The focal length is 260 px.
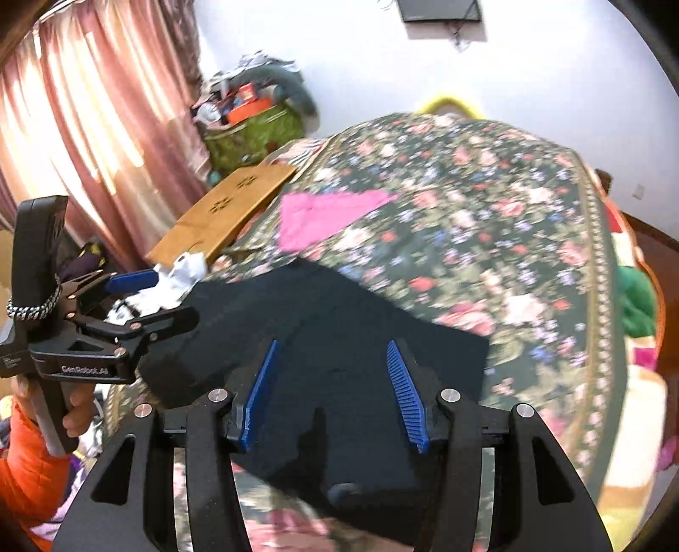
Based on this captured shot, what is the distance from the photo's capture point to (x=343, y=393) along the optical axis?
202 millimetres

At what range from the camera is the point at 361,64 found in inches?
43.71

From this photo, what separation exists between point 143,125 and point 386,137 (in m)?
1.577

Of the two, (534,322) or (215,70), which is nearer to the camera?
(534,322)

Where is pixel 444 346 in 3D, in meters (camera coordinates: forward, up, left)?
(0.228, -0.061, -0.107)

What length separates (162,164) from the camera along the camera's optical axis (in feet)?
4.345

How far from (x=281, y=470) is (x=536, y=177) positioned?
0.621 metres

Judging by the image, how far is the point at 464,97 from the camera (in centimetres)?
98.8

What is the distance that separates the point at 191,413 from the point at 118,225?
173.7 cm

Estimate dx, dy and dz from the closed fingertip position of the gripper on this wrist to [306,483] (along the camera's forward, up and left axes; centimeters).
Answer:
(1.0, -10.1, 1.8)

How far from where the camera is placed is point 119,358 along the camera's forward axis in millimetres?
94

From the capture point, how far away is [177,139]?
4.613 ft

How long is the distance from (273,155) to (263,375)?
1157 millimetres

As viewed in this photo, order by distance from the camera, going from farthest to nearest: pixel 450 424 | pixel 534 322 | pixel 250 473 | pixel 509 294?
pixel 509 294 > pixel 534 322 > pixel 250 473 > pixel 450 424

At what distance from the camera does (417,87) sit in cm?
108.3

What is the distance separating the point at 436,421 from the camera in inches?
2.59

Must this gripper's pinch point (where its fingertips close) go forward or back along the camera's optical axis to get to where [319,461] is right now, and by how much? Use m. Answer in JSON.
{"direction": "forward", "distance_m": 0.026}

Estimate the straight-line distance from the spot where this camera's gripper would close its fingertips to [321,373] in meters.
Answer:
0.102

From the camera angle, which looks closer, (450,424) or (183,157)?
(450,424)

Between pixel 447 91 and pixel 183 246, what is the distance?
4.693 feet

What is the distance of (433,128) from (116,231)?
5.653ft

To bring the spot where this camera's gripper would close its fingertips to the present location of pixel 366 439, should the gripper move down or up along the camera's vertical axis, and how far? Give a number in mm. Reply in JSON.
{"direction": "down", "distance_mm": 80}

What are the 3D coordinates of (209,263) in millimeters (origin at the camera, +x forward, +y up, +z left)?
(628, 49, 317)

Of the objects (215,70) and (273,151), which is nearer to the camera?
(273,151)

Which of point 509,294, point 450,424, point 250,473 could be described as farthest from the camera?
point 509,294

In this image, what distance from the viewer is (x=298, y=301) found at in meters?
0.299

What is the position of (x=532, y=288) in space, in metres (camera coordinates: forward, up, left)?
(0.269, -0.008, -0.264)
